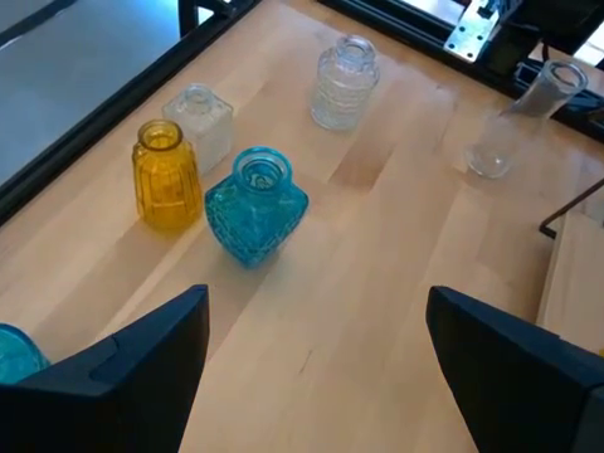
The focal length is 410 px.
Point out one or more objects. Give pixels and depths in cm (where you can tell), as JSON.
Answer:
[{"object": "clear ridged vase", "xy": [342, 82]}, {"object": "tall clear vase", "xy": [529, 113]}, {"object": "amber ribbed vase", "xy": [166, 176], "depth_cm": 35.0}, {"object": "squarish teal vase", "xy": [256, 206], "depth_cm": 32.8}, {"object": "clear squarish vase", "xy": [200, 116]}, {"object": "hex key", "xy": [592, 189]}]

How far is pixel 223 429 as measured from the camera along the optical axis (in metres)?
0.333

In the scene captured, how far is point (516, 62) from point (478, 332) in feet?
2.108

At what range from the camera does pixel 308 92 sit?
553 millimetres

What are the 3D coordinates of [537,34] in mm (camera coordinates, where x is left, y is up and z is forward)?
(-320, 261, 568)

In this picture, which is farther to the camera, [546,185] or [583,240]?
[546,185]

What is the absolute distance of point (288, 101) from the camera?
1.762 ft

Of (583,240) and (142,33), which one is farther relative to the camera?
(142,33)

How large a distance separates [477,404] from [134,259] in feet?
1.194

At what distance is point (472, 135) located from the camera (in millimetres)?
574

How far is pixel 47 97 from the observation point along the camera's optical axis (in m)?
1.571

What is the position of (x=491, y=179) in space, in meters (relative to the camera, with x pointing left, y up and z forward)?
(-0.245, 0.061, 0.540)

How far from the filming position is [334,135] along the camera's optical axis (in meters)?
0.524

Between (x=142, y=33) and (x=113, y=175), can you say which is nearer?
(x=113, y=175)

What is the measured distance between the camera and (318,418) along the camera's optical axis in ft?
1.159

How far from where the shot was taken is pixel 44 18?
1.790 m

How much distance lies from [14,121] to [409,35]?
1520 millimetres

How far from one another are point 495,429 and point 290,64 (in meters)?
0.563
